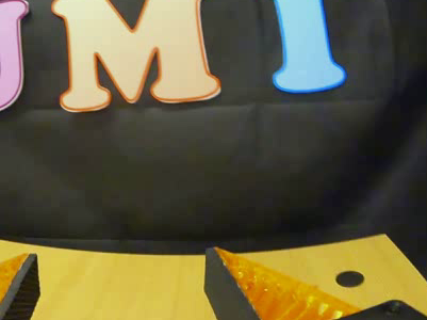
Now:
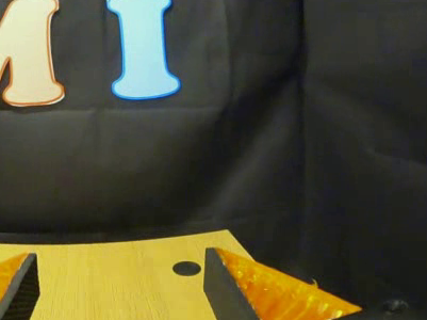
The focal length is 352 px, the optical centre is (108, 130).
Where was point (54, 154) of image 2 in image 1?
[213, 154]
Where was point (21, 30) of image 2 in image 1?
[167, 17]
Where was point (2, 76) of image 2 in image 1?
[149, 69]
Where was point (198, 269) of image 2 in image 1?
[366, 282]
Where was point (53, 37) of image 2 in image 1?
[204, 25]
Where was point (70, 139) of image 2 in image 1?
[227, 137]
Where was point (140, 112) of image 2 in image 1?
[303, 106]
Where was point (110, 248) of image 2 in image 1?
[273, 259]
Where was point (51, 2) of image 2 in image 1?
out of view
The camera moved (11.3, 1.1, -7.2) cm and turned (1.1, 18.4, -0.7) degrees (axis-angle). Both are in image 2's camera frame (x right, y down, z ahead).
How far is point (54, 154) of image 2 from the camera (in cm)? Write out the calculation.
Same point in image 1: (213, 154)
Lens distortion: too large to triangulate
Depth ≈ 84.8 cm
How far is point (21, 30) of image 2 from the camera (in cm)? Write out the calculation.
Same point in image 1: (167, 17)
Lens distortion: too large to triangulate
Depth ≈ 81.4 cm
